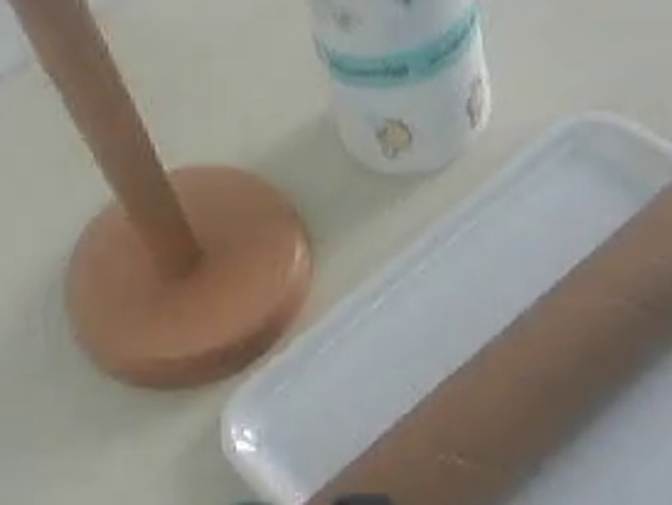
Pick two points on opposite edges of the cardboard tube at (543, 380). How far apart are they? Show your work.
Actual span ~ 4.8 cm
Endpoints: (501, 332), (579, 421)
Span in pixels = sqrt((579 - 501)**2 + (421 - 332)**2) = 118 px
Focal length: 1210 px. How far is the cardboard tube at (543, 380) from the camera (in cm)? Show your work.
Distance from the camera = focal length * actual span / span in pixels = 1210 * 4.8 / 118 = 49.2 cm
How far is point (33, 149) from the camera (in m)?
0.72
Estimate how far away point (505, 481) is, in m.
0.48
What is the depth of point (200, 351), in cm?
57.5
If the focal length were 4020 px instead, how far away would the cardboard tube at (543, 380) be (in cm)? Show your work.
Distance from the camera = focal length * actual span / span in pixels = 4020 * 4.8 / 118 = 163.5 cm
